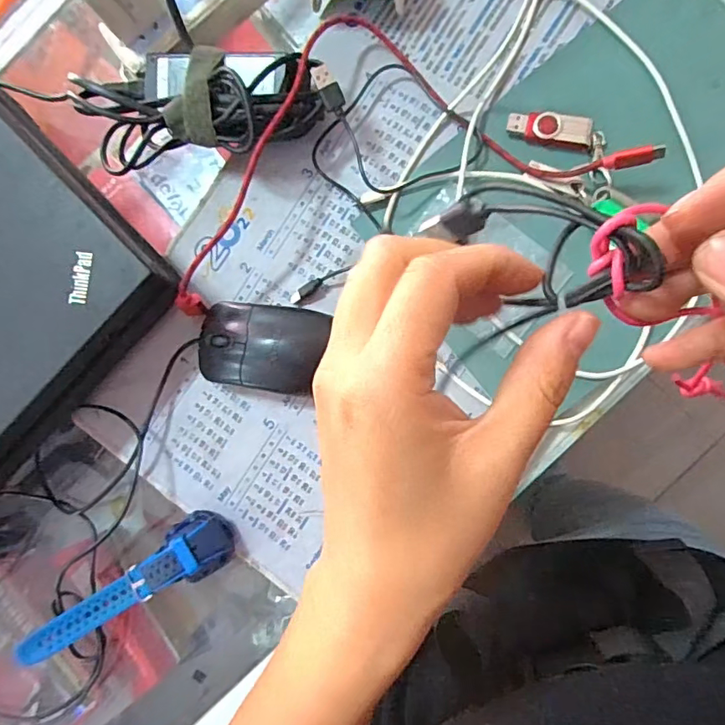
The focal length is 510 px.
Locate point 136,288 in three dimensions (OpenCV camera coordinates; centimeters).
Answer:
(-13.6, -4.5, 31.5)

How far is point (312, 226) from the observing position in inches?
14.32

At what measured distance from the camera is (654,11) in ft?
1.078

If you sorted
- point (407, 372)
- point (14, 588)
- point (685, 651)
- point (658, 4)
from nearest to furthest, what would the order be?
point (407, 372), point (685, 651), point (658, 4), point (14, 588)

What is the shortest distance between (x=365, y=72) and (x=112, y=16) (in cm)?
16.7

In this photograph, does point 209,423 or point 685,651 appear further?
point 209,423

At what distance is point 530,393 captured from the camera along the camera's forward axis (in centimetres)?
14.3

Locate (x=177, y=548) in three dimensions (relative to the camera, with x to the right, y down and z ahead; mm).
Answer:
(-116, 118, 328)

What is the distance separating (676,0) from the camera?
12.84 inches

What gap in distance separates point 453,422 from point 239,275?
264 mm

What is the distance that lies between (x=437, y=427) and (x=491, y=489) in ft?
0.079

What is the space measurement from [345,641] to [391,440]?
71 mm

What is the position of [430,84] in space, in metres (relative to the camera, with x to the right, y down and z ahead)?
(0.047, -0.190, 0.350)

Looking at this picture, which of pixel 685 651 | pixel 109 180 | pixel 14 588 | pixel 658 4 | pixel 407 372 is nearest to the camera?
pixel 407 372

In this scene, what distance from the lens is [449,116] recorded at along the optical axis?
0.346 meters

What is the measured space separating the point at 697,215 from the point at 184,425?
0.332 metres

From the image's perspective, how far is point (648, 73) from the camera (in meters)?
0.326

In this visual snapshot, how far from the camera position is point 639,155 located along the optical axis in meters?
0.296

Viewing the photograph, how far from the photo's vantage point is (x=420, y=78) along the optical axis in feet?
1.153

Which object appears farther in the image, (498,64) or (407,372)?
(498,64)

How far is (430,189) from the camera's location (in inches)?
13.65

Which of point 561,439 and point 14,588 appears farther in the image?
point 14,588

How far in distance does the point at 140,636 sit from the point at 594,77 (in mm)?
601
